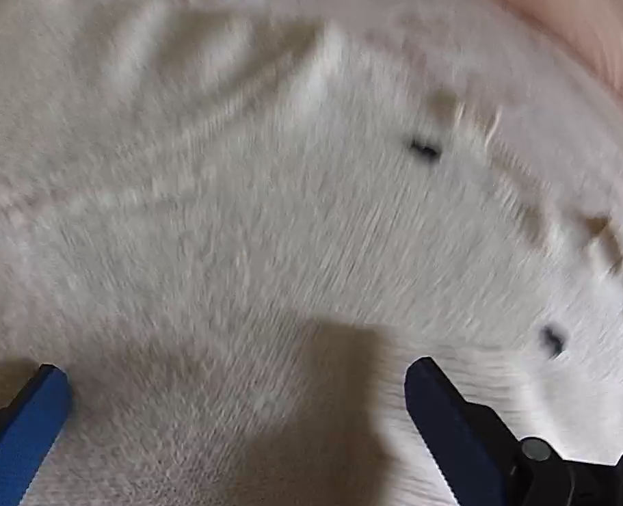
From the viewpoint of this photo, pixel (518,302) is 23 centimeters away.
Pixel (131,504) has a depth from the camera of 11 centimeters.
Of pixel (94,352) and pixel (152,129), the one farther from the camera is pixel (152,129).
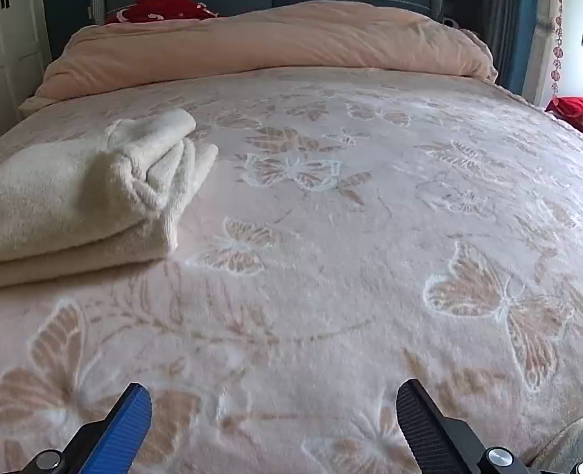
From the viewpoint of this photo, pixel (245,357) is 20 centimeters away.
Pixel (460,293) has a depth from the camera of 24 centimeters.
Of pixel (478,47) and pixel (298,226), the one farther from the camera is pixel (478,47).
